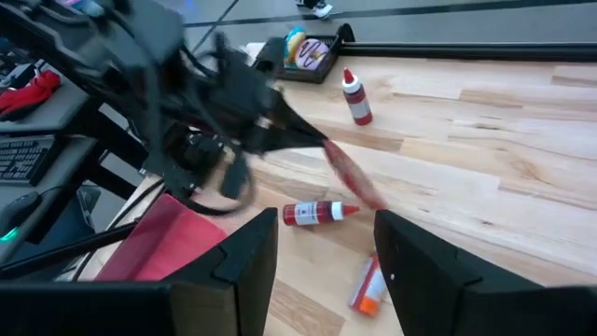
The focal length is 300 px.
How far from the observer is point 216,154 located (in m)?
0.666

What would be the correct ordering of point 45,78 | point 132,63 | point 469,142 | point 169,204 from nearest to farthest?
point 132,63 → point 469,142 → point 169,204 → point 45,78

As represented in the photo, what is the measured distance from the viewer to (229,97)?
275 mm

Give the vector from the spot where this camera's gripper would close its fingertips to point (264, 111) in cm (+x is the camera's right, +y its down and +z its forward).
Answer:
(-4.5, -7.7, 19.6)

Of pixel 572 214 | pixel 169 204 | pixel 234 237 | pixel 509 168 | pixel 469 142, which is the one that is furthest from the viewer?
pixel 169 204

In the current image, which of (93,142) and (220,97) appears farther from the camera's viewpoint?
(93,142)

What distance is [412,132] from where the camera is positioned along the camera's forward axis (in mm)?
513

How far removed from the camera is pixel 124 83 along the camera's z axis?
299mm

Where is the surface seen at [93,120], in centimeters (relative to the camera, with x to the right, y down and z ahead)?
(-57.6, -13.6, 84.3)

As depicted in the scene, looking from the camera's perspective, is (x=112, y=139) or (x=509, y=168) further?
(x=112, y=139)

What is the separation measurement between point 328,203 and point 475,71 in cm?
35.4

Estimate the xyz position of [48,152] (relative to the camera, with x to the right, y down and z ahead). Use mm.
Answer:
(-697, -47, 833)

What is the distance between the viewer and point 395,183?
1.565 ft

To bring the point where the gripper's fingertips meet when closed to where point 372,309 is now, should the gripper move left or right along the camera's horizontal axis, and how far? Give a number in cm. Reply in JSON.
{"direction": "right", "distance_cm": 8.3}

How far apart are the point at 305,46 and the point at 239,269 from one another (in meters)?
0.670

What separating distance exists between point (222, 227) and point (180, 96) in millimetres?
335

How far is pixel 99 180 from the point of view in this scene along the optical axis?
4.782 ft

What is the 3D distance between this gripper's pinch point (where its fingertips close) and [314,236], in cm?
38.3

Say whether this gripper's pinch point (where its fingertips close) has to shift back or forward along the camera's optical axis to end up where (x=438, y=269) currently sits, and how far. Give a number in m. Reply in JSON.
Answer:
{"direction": "back", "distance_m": 0.045}

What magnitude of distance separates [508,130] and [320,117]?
0.323 m

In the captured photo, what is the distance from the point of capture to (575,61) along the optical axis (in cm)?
46.3

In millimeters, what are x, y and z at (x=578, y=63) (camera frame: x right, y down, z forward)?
(428, -163, 461)

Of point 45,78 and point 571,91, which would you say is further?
point 45,78

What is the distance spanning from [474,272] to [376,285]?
348 mm

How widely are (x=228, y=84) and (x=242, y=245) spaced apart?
221 millimetres

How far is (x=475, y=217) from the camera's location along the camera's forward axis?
0.403 metres

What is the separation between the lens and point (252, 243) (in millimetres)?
77
